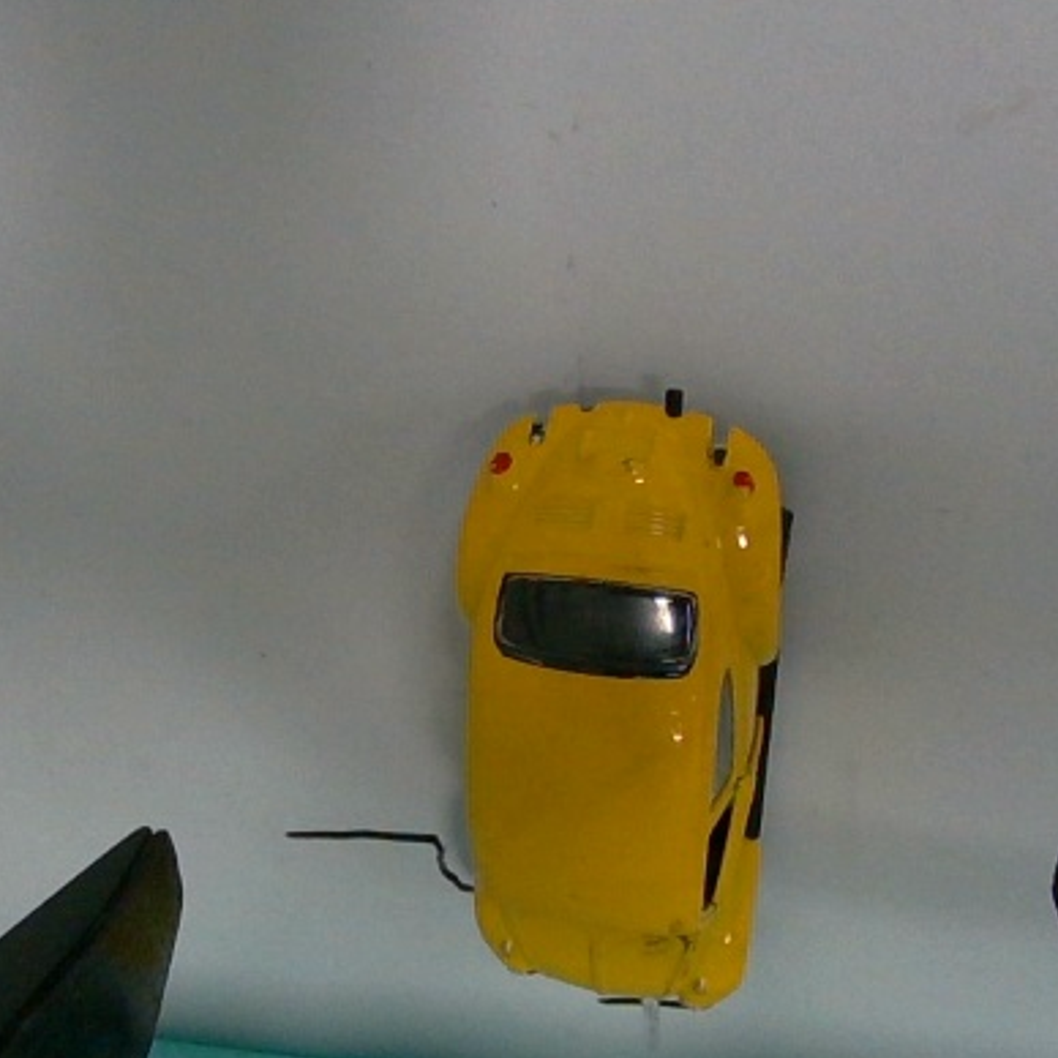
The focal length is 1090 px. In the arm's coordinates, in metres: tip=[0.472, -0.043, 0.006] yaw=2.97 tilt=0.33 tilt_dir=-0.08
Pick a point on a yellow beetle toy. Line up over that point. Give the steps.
Yellow beetle toy: pixel (617, 699)
Spot straight below the gripper: (679, 614)
Error right in the image ≈ -0.006 m
Error up in the image ≈ -0.011 m
Image right, in the arm's axes = (cos(yaw), sin(yaw)) = (cos(2.97), sin(2.97)) = (-0.985, 0.171)
Image up, in the arm's axes = (-sin(yaw), cos(yaw)) = (-0.171, -0.985)
Move = error right * image right + error up * image up = -0.006 * (-0.985, 0.171) + (-0.011) * (-0.171, -0.985) = (0.008, 0.010) m
Target = tip + move = (0.472, -0.043) + (0.008, 0.010) = (0.480, -0.033) m
Distance to move = sqrt(0.008^2 + 0.010^2) = 0.013 m
Already lined up (within 0.02 m)? 0.013 < 0.02, so yes
